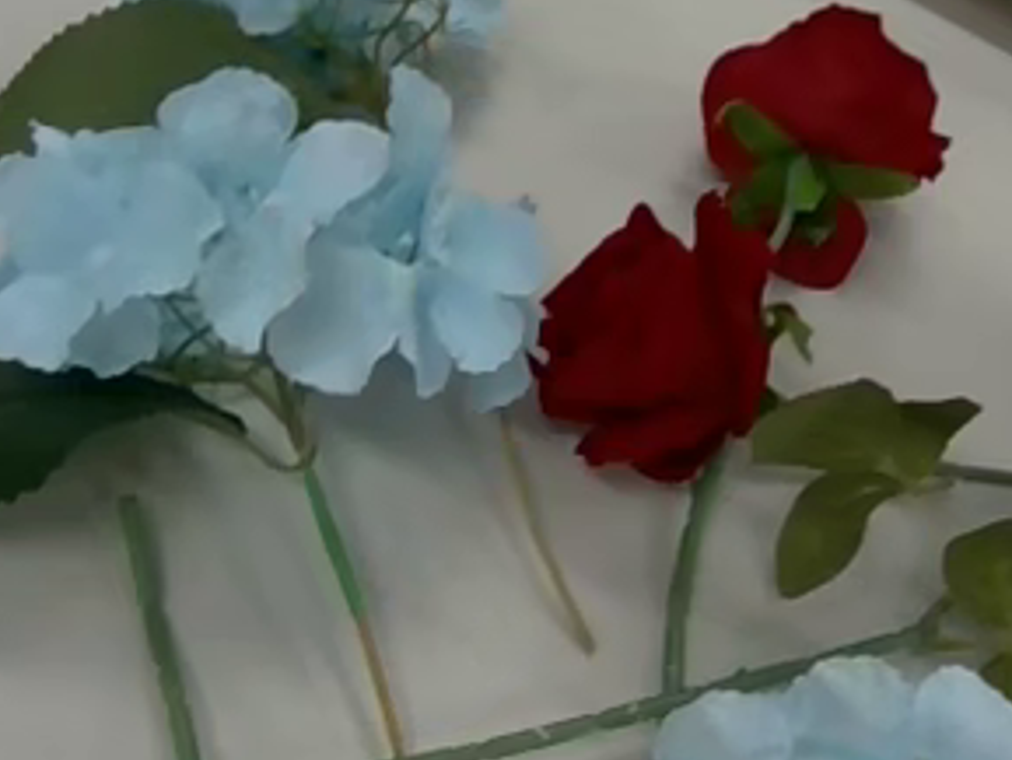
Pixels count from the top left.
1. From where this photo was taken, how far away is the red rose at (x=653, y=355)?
About 15.8 inches from the camera.
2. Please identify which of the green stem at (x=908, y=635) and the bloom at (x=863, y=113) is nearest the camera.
It's the green stem.
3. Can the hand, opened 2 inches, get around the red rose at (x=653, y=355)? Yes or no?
No.
